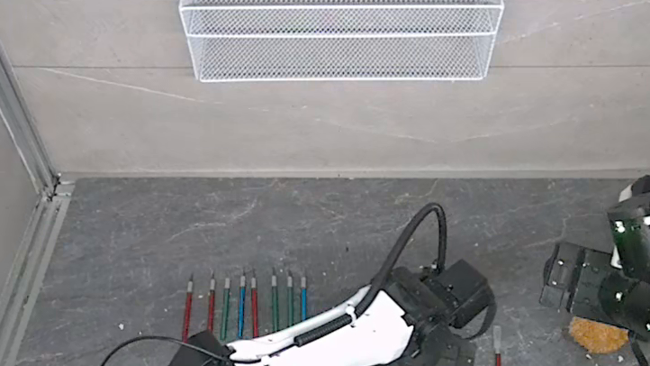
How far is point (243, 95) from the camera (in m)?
1.13
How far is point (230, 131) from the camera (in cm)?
119.0
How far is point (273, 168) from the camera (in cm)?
125.8
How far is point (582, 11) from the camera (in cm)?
101.0
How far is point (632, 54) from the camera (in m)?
1.07
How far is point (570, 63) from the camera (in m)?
1.09
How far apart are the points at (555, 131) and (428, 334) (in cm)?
69.1
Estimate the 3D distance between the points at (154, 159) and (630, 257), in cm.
93.0
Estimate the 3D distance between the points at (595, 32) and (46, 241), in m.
0.99
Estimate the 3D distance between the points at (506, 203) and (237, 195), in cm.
49.3
